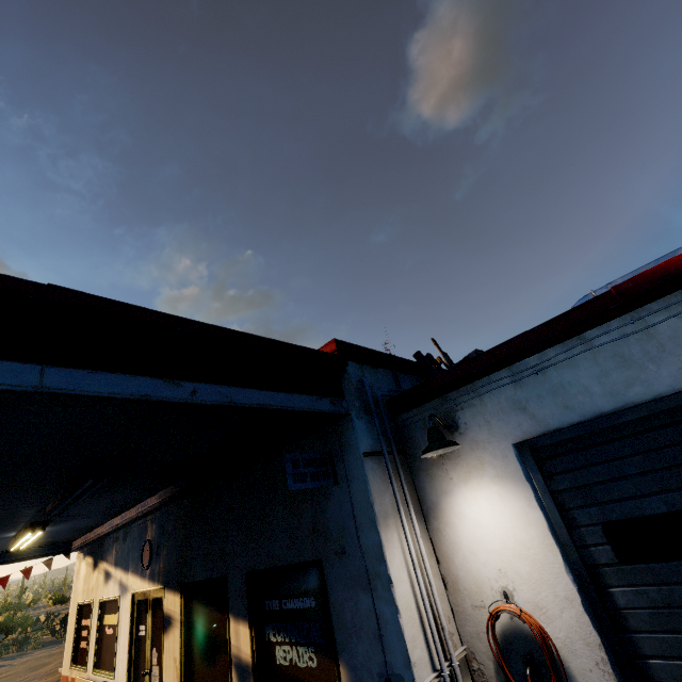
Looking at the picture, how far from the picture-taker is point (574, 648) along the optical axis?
3070 mm

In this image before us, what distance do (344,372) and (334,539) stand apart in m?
2.03

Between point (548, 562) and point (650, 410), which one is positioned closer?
point (650, 410)

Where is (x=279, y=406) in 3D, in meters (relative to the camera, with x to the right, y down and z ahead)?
(-0.64, 0.68, 3.54)

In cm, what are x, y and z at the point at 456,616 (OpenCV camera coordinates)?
(129, 307, 380)

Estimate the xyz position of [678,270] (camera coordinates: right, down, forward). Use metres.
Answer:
(2.99, -0.63, 3.02)

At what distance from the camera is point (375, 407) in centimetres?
471

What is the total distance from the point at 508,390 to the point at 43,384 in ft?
13.8

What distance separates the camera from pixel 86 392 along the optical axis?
2396mm

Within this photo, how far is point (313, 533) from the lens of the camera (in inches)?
170

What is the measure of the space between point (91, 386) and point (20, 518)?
22.9ft

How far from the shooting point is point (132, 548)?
8375 mm

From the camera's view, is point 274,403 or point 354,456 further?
point 354,456

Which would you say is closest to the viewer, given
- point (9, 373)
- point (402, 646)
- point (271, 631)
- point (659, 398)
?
point (9, 373)

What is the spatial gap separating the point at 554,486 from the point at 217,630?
18.1ft

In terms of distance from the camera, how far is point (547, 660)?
3.08m

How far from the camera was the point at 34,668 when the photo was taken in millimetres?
16359

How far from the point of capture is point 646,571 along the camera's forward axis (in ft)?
9.75

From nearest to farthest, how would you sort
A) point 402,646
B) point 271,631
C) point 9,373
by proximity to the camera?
point 9,373 < point 402,646 < point 271,631

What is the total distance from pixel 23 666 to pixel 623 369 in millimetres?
28810

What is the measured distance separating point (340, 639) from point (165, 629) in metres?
4.81

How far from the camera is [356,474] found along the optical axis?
13.3 feet

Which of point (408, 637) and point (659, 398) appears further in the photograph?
point (408, 637)
